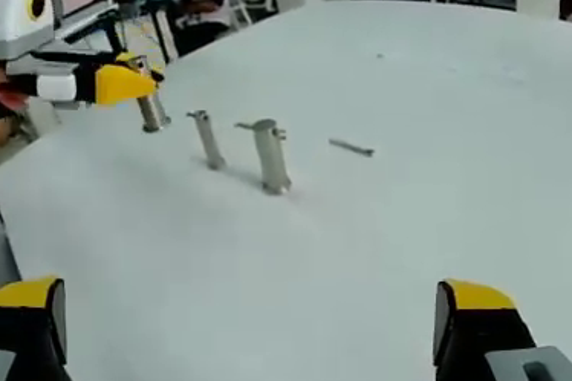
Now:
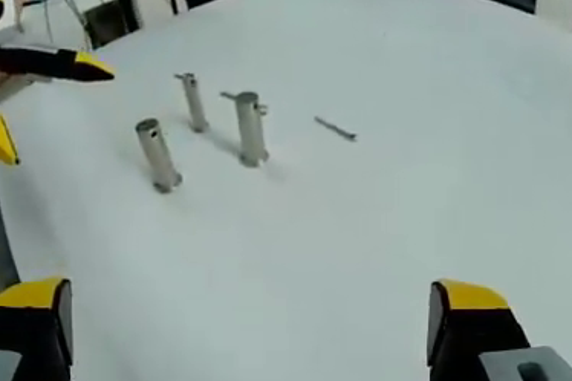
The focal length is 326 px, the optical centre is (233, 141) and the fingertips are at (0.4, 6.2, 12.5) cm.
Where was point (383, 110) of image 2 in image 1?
[392, 124]
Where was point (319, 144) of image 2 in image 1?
[338, 164]
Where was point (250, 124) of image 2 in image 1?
[270, 151]
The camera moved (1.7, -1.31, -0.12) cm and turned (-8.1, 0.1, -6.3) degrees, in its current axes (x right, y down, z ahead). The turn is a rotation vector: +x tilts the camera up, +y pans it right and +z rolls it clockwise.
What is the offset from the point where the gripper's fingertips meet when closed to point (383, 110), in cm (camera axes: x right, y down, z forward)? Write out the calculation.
In image 1: (392, 124)
Lens distortion: too large to triangulate
Depth by eye ≈ 32.2 cm
Right of the camera ≈ 16.0 cm
Down from the camera ≈ -3.3 cm
From the fingertips = (right, down, depth) - fingertips = (16.0, -3.3, 32.2) - (0.4, 6.2, 12.5) = (15.6, -9.5, 19.7) cm
Would the fingertips close on that exact spot? no
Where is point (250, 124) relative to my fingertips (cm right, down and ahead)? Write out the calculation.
In image 1: (270, 151)
Lens distortion: small
Corrected for the turn = (270, 151) rotated by (8.1, -0.1, 6.3) degrees = (271, 109)
Shift in x = 271 - 250 = 21 px
Pixels from centre = 271 - 233 = 38 px
Depth = (focal length · move right - pixels from centre · move ahead) / shift = (326 · 1.7 - 38 · (-0.12)) / 21 = (554.2 - (-4.56)) / 21 = 558.76 / 21 = 26.6 cm
Right of the camera = (x - centre x) · depth / focal length = (250 - 233) · 26.6 / 326 = 1.4 cm
Down from the camera = (y - centre y) · depth / focal length = (124 - 141) · 26.6 / 326 = -1.4 cm
From the fingertips = (right, down, depth) - fingertips = (1.4, -1.4, 26.6) - (0.4, 6.2, 12.5) = (1.0, -7.6, 14.1) cm
Would the fingertips close on that exact spot? no
